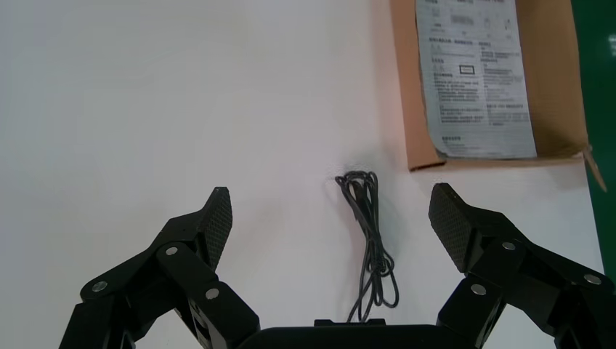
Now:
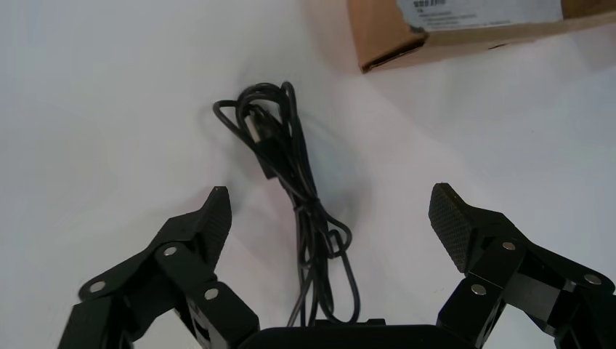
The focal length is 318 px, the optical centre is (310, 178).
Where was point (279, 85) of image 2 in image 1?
[367, 172]
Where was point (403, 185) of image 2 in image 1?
[427, 242]
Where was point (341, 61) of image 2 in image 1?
[398, 164]
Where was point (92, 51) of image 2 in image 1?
[283, 144]
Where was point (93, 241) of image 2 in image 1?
[263, 236]
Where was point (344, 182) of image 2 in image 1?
[392, 232]
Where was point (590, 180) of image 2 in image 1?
hidden
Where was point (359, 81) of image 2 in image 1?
[407, 177]
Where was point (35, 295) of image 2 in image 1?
[233, 257]
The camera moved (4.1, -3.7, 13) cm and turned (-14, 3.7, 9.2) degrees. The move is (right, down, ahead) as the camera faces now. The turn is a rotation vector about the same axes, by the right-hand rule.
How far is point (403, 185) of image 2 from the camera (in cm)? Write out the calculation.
Match in image 1: (427, 242)
Lens distortion: small
Without the rotation = (427, 242) rotated by (14, -3.7, -9.2) degrees = (405, 146)
Disparity in y = 146 - 185 = -39 px
Pixels from centre = 146 - 178 = -32 px
Depth = (focal length * move down - pixels from centre * move ahead) / disparity = (318 * (-3.7) - (-32) * 13) / (-39) = (-1176.6 - (-416)) / (-39) = -760.6 / (-39) = 19.5 cm
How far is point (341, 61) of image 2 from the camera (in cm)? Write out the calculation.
Match in image 1: (398, 164)
Lens distortion: small
Without the rotation = (398, 164) rotated by (14, -3.7, -9.2) degrees = (370, 72)
Disparity in x = 370 - 341 = 29 px
Pixels from centre = 370 - 310 = 60 px
Depth = (focal length * move right - pixels from centre * move ahead) / disparity = (318 * 4.1 - 60 * 13) / 29 = (1303.8 - 780) / 29 = 523.8 / 29 = 18.1 cm
